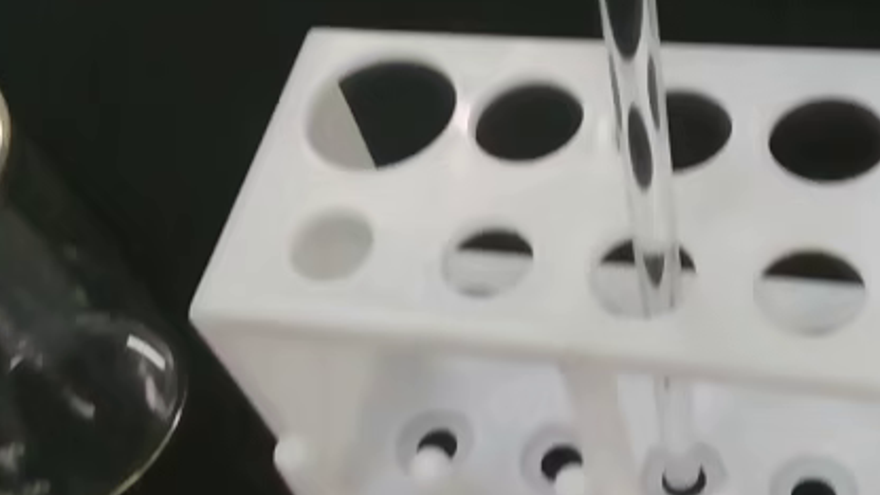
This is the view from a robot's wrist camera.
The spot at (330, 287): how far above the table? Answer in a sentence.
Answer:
Measured up from the table, the spot at (330, 287) is at 8.8 cm.
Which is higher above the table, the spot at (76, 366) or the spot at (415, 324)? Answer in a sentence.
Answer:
Of the spot at (76, 366) and the spot at (415, 324), the spot at (415, 324) is higher.
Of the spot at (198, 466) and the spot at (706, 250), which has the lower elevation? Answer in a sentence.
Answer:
Of the spot at (198, 466) and the spot at (706, 250), the spot at (198, 466) is lower.
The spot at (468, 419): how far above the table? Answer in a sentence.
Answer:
Measured up from the table, the spot at (468, 419) is at 0.0 cm.
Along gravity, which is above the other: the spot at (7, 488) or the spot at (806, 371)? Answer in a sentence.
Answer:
The one that's higher is the spot at (806, 371).
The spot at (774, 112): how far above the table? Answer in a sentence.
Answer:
Measured up from the table, the spot at (774, 112) is at 8.8 cm.
